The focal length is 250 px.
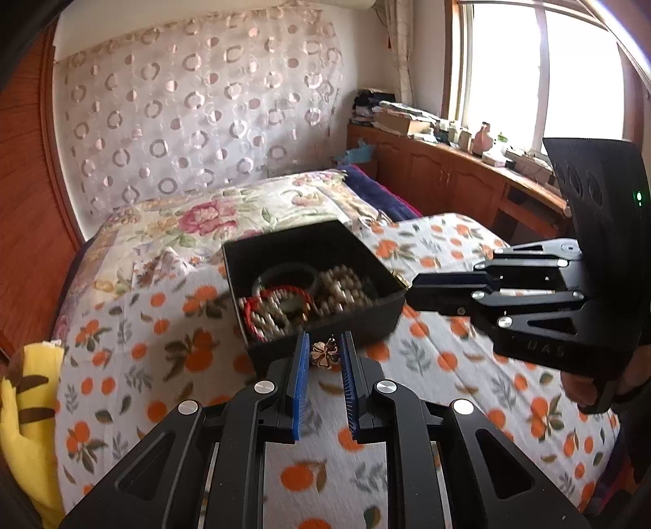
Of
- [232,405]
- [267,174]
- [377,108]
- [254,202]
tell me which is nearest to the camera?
[232,405]

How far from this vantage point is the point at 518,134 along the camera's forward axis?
1100 mm

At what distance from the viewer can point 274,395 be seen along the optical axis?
2.98 inches

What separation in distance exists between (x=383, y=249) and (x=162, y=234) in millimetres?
927

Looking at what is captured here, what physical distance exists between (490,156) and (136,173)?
2380 millimetres

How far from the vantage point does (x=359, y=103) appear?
1.79 meters

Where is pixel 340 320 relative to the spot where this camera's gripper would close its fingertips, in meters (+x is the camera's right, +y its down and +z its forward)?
(0.010, -0.006, 0.036)

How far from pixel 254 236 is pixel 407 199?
64.84 inches

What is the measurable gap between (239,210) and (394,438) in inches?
42.00

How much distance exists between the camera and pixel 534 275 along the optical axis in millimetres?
124

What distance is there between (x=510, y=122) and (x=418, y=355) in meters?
1.87

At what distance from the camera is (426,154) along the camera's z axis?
1.37 m

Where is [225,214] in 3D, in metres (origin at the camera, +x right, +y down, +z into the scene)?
(-0.420, -0.264, 0.973)

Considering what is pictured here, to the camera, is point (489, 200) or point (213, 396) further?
point (489, 200)

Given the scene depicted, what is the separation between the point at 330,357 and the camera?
12.4 centimetres

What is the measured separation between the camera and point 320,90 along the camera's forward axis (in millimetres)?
1636

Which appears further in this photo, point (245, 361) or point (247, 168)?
point (247, 168)

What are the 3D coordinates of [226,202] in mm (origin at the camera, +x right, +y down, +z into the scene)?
(-453, -346, 1058)

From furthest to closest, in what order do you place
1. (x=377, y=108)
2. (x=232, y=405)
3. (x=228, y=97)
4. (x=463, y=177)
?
(x=377, y=108)
(x=228, y=97)
(x=463, y=177)
(x=232, y=405)

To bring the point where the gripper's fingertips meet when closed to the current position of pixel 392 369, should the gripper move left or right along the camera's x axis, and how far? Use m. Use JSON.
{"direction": "right", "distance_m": 0.056}

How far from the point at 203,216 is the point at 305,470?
1055 millimetres

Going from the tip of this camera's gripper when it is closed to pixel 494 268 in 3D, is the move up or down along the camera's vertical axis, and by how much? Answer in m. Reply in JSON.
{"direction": "up", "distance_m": 0.041}

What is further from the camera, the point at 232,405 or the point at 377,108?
the point at 377,108

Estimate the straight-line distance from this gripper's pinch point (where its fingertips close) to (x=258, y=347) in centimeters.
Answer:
4.7

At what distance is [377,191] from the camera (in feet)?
3.80

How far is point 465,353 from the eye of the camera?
204 millimetres

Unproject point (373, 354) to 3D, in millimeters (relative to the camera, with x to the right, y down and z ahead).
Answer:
(42, 67, 207)
